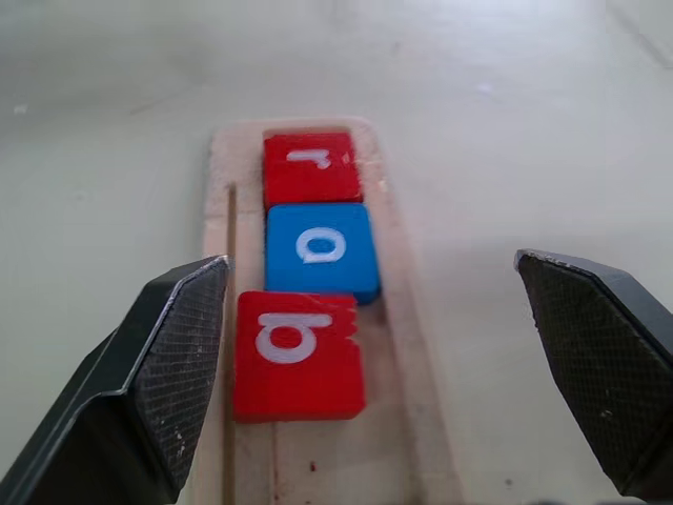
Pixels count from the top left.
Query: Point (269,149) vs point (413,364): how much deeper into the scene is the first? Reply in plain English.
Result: Subtracting the depth of point (413,364) from that of point (269,149) gives 1.3 in.
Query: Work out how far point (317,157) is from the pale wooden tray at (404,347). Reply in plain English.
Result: Going straight from point (317,157) to the pale wooden tray at (404,347) covers 2.8 in.
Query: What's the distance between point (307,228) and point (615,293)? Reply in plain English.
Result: The real-world distance between point (307,228) and point (615,293) is approximately 3.2 in.
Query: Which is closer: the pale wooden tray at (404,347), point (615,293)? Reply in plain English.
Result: Out of the pale wooden tray at (404,347) and point (615,293), closest to the camera is point (615,293).
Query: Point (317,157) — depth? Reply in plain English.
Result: From the lens, point (317,157) is about 5.7 in away.
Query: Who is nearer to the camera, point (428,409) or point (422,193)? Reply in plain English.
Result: The nearer to the camera, of point (428,409) and point (422,193), is point (428,409).
